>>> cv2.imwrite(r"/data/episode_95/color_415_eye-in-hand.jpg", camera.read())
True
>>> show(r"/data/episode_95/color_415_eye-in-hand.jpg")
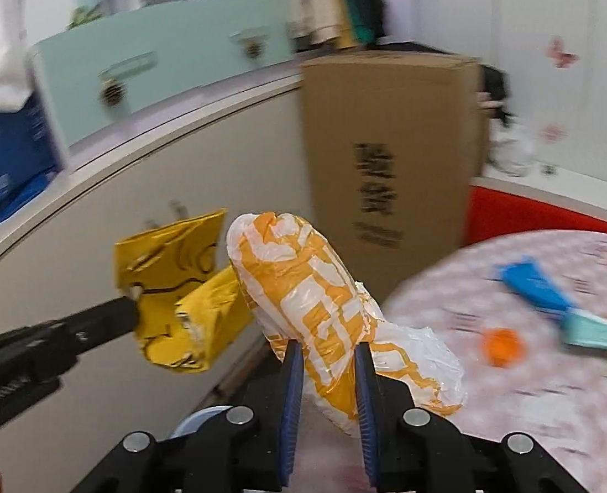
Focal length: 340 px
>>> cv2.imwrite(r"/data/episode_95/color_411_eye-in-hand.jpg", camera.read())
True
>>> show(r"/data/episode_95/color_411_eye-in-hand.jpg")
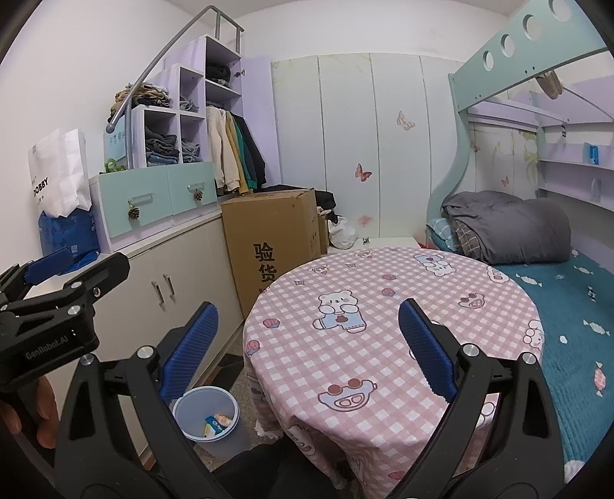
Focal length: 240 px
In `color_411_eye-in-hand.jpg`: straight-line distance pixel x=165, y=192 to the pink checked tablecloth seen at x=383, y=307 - 985 mm.
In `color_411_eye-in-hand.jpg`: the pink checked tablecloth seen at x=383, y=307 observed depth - 390 mm.
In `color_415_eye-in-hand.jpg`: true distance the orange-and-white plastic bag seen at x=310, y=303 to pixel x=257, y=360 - 1032 mm.
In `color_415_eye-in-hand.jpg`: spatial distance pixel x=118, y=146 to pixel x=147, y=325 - 639 mm.
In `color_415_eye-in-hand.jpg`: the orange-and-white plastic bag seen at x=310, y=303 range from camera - 113 mm.
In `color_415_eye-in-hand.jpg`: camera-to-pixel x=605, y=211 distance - 833 mm.
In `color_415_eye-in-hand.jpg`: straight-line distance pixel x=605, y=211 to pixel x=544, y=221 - 249 mm.
